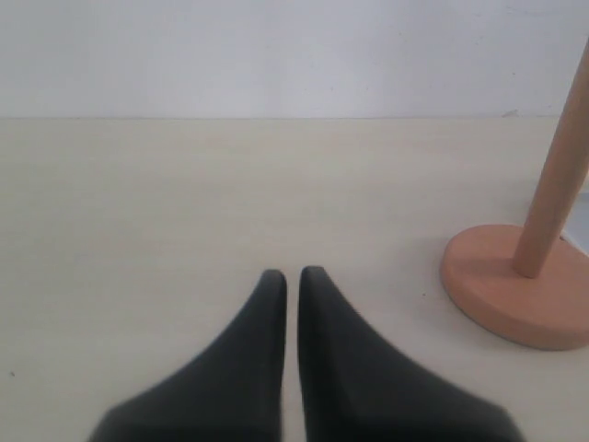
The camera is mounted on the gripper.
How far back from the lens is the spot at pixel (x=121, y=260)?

0.403 m from the camera.

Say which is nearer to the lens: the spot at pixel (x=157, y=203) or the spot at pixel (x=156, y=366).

The spot at pixel (x=156, y=366) is closest.

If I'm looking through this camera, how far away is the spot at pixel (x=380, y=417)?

Looks like 0.054 m.

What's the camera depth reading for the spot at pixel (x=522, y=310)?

It's about 0.329 m away.

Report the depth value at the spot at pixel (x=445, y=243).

Close to 0.426 m.

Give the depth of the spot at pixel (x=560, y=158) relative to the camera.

0.300 m, roughly.

